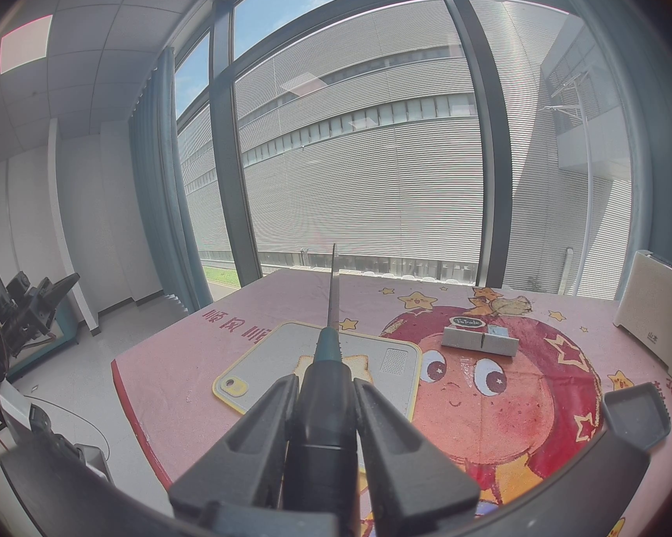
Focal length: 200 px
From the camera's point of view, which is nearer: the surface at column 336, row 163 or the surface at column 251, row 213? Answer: the surface at column 336, row 163
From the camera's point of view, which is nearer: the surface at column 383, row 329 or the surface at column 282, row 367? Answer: the surface at column 282, row 367
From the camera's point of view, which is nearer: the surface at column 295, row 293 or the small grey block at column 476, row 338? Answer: the small grey block at column 476, row 338
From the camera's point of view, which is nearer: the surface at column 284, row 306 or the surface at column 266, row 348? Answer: the surface at column 266, row 348
